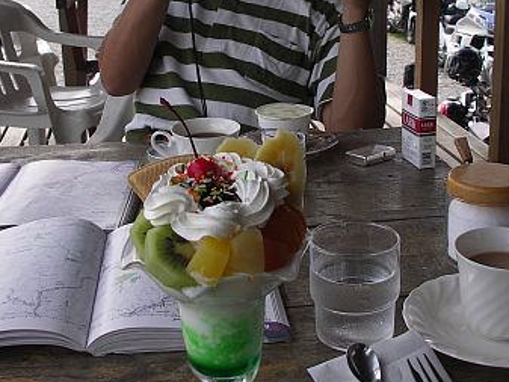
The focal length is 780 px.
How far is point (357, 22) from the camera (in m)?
1.258
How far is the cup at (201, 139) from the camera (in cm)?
97.3
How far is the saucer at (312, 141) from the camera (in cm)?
112.3
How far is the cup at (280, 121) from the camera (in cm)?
111.6
